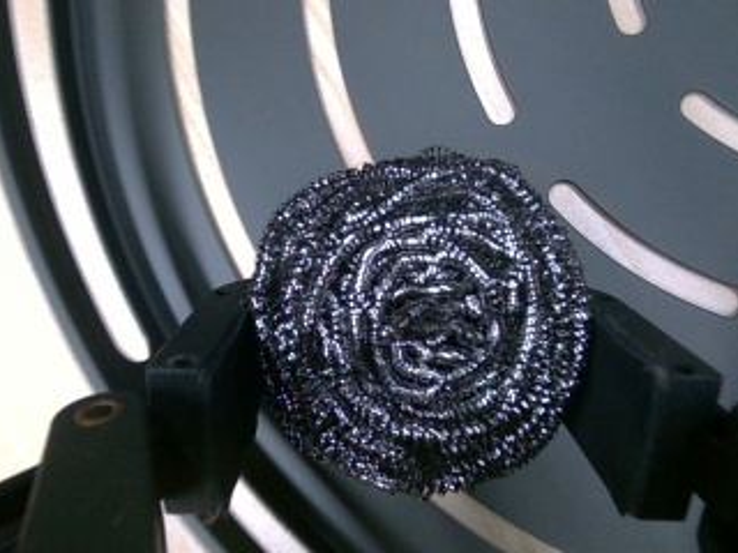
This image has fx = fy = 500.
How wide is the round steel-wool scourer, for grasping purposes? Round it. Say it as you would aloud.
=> five centimetres
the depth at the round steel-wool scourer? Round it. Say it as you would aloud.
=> seven centimetres
